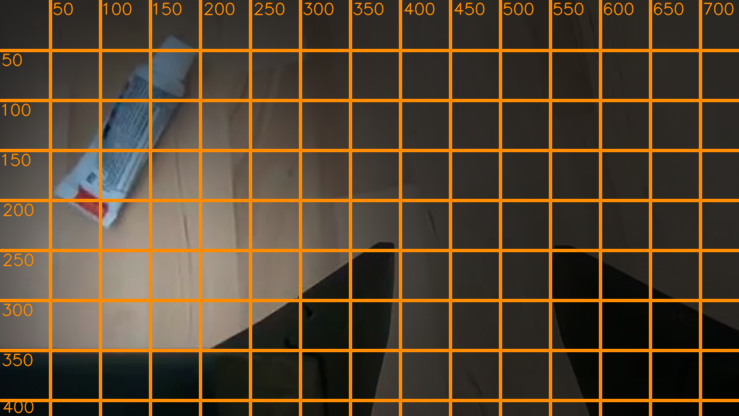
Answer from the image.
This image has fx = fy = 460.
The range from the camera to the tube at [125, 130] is 23.0 cm.
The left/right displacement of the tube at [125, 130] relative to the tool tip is 16.9 cm left.
